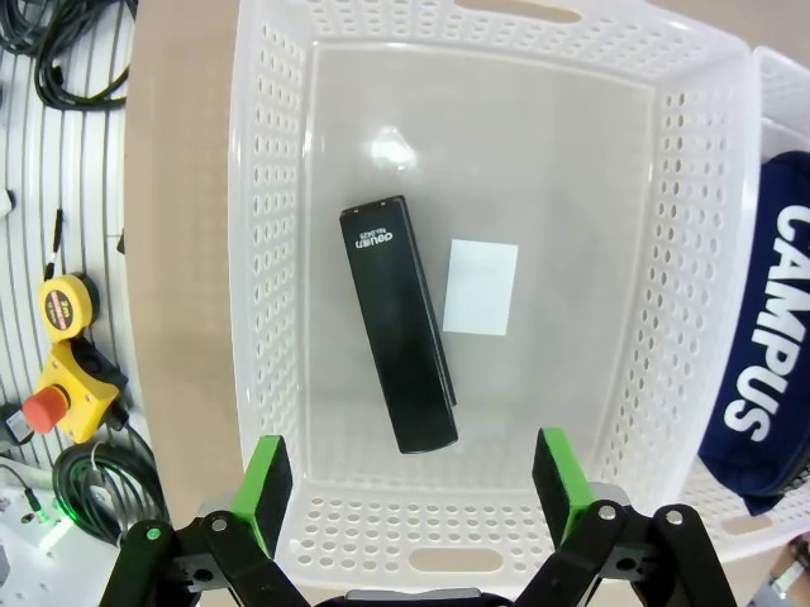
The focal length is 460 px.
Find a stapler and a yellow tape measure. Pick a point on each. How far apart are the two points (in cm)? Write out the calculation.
Stapler: pixel (399, 339), depth ≈ 19.9 cm
Yellow tape measure: pixel (67, 305), depth ≈ 34.6 cm
Difference across the image ≈ 31.0 cm
Depth difference = 34.6 - 19.9 = 14.7 cm
Straight-line distance = √(difference across the image² + depth difference²) = √(31.0² + 14.7²) = 34.3 cm
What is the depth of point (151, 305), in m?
0.247
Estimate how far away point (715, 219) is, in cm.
17.5
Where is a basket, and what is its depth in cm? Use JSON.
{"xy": [272, 253], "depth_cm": 19.8}
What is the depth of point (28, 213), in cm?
35.8
